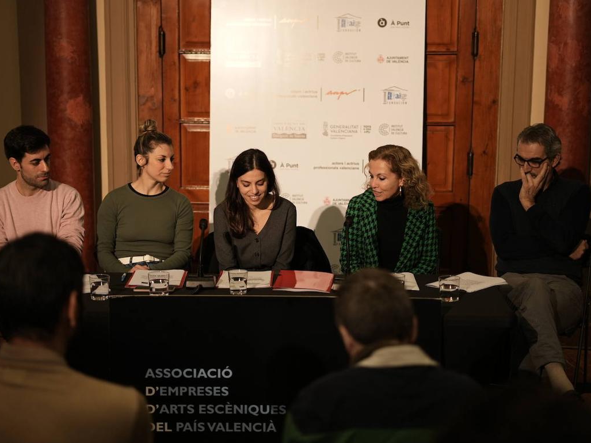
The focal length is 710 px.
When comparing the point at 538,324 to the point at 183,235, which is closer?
the point at 538,324

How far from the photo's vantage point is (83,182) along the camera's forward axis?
4706mm

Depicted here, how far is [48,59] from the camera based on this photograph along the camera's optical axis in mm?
4686

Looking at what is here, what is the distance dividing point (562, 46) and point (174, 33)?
256 cm

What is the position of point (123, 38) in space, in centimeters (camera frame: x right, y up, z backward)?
(-118, 125, -487)

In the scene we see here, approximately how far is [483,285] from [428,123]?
207cm

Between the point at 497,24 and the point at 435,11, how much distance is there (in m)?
0.43

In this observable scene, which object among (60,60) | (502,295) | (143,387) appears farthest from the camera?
(60,60)

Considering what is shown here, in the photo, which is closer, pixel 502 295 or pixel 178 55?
pixel 502 295

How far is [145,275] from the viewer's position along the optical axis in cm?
300

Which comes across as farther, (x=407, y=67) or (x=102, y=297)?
(x=407, y=67)

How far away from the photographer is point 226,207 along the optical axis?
3627mm

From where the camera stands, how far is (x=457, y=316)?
2.67m

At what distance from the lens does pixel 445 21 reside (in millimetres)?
4846

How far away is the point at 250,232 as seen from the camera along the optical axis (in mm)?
3612

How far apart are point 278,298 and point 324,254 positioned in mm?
1341

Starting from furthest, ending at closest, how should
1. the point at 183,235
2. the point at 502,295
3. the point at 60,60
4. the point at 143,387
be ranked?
the point at 60,60, the point at 183,235, the point at 502,295, the point at 143,387

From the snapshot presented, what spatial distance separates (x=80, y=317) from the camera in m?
1.51

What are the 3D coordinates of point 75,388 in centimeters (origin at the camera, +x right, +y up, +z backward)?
(-42, -32, -135)

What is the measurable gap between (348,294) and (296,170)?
3321 millimetres

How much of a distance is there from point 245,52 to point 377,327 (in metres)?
3.59

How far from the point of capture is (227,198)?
11.9 ft

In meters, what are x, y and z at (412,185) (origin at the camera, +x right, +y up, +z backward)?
(0.61, 0.19, -3.71)
